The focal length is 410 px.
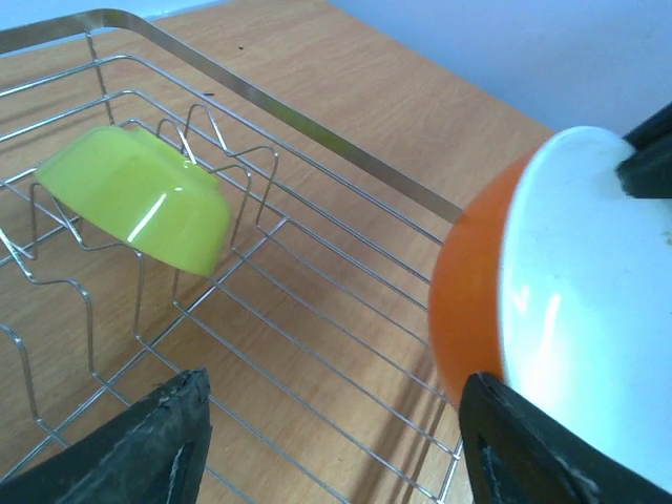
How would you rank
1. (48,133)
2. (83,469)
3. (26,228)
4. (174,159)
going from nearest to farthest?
1. (83,469)
2. (174,159)
3. (26,228)
4. (48,133)

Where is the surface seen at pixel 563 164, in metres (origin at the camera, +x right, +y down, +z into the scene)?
(0.075, -0.028, 0.133)

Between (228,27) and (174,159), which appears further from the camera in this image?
(228,27)

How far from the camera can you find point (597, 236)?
6.11 inches

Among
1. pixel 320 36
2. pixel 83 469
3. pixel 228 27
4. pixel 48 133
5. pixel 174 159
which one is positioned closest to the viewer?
pixel 83 469

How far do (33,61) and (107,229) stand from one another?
344mm

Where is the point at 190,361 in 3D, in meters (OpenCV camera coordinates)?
(-0.094, 0.075, 0.272)

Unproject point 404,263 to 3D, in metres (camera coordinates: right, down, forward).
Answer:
(0.066, 0.013, 0.375)

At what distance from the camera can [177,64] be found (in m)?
0.48

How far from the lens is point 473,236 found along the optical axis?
0.11m

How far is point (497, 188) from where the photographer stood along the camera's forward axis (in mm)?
111

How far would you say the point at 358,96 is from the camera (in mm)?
545

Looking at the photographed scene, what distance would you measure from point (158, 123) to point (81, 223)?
0.14 metres

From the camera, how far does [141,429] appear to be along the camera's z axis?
0.06 m

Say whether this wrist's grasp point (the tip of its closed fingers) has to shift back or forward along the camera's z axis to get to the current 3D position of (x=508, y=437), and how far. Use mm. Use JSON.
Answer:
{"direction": "back", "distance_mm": 26}

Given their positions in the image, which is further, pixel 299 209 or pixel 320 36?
pixel 320 36

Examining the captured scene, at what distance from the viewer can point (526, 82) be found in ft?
2.12

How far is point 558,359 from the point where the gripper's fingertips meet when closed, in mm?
98

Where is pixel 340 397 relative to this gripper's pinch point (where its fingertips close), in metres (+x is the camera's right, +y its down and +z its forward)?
(0.005, 0.069, 0.189)

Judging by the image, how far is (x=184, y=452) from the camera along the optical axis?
0.269 ft

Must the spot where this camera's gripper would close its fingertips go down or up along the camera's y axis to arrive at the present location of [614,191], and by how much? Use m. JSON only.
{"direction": "up", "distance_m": 0.054}

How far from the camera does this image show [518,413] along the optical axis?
2.73 inches

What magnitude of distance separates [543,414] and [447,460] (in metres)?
0.24

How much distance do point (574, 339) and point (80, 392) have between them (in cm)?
26.4

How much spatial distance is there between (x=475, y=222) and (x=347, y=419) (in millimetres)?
207

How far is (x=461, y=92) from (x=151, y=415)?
0.67 metres

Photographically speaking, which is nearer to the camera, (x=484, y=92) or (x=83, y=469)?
(x=83, y=469)
